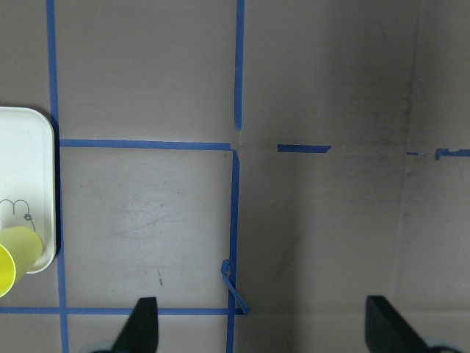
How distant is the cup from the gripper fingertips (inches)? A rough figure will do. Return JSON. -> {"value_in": 15}
